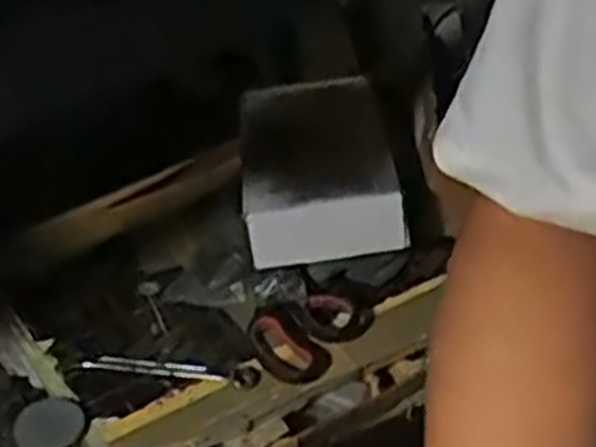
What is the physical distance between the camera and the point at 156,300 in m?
0.77

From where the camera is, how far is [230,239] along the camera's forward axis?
0.80 metres

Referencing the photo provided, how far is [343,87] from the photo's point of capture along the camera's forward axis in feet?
2.92

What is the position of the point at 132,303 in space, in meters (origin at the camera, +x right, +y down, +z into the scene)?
(-0.135, 0.065, 0.779)

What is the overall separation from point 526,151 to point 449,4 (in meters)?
0.57

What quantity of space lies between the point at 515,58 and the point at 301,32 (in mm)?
744

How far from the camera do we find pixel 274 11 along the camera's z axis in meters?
1.01

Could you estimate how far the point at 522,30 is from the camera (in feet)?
1.15

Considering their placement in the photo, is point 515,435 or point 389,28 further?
point 389,28

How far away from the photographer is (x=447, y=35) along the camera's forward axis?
894mm

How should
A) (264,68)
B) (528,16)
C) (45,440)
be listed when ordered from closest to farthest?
(528,16) → (45,440) → (264,68)

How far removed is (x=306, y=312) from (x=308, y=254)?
46 mm

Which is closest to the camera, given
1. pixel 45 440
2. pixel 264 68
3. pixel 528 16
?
pixel 528 16

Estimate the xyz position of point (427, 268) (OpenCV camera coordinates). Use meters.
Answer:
(0.111, 0.038, 0.802)

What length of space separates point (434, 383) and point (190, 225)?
1.643ft

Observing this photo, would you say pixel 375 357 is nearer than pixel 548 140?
No

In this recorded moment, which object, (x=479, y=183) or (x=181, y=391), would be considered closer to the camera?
(x=479, y=183)

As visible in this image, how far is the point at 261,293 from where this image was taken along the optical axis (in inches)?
29.35

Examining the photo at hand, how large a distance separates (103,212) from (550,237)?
537 millimetres

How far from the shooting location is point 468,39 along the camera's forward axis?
0.88 meters

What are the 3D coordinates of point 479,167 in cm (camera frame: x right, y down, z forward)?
(7.3, -2.2, 37.8)

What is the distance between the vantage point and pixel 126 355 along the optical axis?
0.74m

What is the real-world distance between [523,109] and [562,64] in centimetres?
2.3
